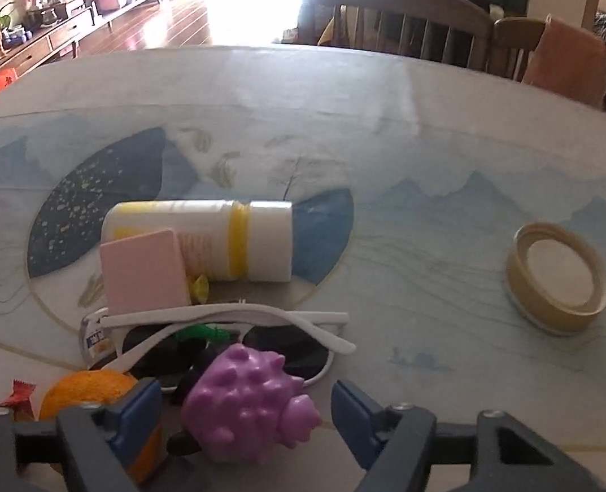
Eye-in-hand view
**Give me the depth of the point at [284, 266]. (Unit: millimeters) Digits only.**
217

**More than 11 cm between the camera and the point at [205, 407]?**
yes

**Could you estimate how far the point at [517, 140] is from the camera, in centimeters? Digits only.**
37.6

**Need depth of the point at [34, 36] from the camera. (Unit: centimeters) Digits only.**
215.6

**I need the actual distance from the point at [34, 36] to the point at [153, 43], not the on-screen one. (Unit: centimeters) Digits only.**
92.2

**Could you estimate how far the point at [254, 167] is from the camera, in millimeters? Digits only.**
324

